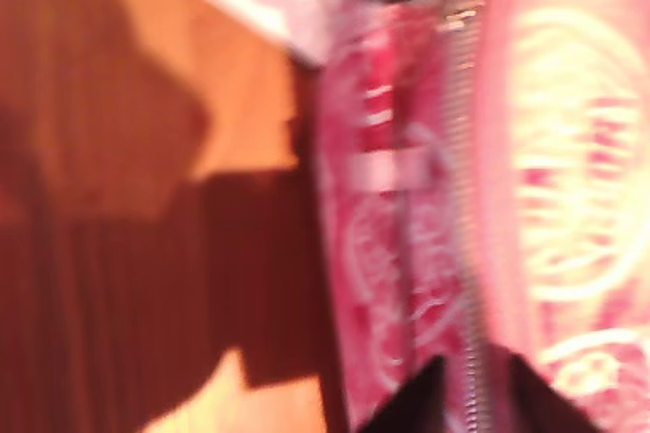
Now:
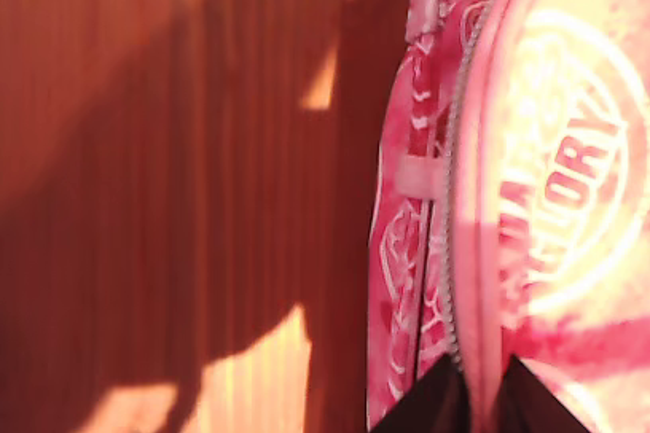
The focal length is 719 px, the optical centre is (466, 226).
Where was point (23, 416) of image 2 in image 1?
out of view
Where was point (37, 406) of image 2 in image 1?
out of view
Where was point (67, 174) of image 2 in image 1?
out of view
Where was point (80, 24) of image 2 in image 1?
out of view
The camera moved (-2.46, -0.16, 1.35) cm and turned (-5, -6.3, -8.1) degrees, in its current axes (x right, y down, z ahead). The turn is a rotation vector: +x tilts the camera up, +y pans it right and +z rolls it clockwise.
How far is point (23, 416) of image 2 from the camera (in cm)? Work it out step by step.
Same point in image 1: out of view, so can't triangulate
Depth ≈ 18.8 cm
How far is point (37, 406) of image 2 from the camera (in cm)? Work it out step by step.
Same point in image 1: out of view, so can't triangulate
Depth ≈ 18.9 cm
